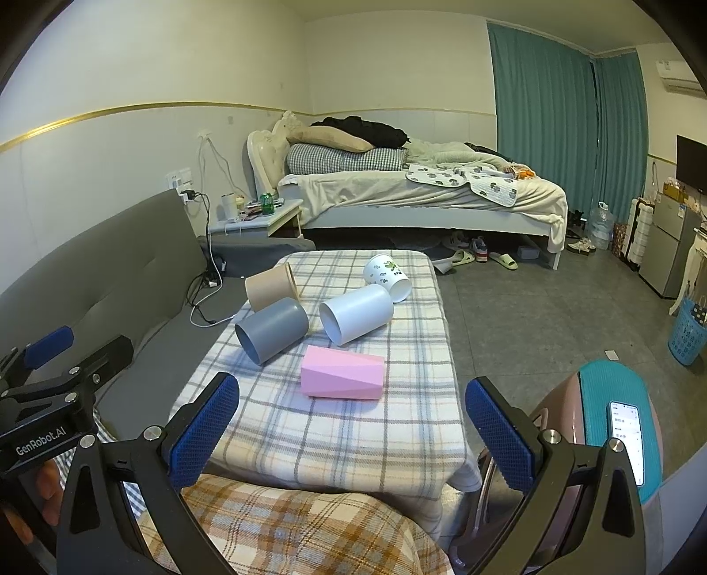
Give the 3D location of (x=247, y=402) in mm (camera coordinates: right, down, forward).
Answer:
(-142, 142, 328)

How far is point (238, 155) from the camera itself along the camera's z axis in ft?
4.777

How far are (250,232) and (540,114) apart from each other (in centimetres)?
335.4

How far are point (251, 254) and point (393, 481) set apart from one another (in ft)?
3.344

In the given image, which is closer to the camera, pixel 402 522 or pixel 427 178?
pixel 402 522

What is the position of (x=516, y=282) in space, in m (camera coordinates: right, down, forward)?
(1.015, -0.090, 1.470)

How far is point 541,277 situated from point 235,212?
1947 millimetres

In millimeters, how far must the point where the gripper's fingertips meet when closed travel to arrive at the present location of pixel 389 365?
258

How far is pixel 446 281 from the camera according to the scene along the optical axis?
154.0 centimetres

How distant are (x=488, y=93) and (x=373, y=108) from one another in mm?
1351

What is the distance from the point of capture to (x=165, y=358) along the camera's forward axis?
68.9 centimetres

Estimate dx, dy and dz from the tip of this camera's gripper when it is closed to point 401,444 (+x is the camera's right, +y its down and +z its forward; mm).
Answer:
(53, 126, 138)

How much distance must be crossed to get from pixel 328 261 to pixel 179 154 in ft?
3.354

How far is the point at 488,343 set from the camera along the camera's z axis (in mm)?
1082

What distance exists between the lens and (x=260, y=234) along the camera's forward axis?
4.137 feet

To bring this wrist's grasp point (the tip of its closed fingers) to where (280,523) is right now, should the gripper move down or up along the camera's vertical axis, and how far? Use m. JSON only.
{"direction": "down", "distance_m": 0.152}

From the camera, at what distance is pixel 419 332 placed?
1.411 ft

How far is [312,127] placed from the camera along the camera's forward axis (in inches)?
71.34

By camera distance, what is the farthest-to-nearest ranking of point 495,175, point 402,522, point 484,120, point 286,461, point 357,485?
point 484,120
point 495,175
point 286,461
point 357,485
point 402,522

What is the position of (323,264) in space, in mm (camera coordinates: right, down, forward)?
(-74, -83, 676)

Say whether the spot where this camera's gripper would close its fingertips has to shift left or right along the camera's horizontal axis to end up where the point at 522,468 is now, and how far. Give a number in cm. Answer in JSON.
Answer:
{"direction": "right", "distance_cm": 5.2}

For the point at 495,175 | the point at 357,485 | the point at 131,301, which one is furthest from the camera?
the point at 495,175

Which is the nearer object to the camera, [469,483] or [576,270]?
[469,483]

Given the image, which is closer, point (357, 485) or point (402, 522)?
point (402, 522)

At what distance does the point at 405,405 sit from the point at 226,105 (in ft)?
5.930

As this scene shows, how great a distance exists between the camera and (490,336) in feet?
3.652

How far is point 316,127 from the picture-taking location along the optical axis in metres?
1.785
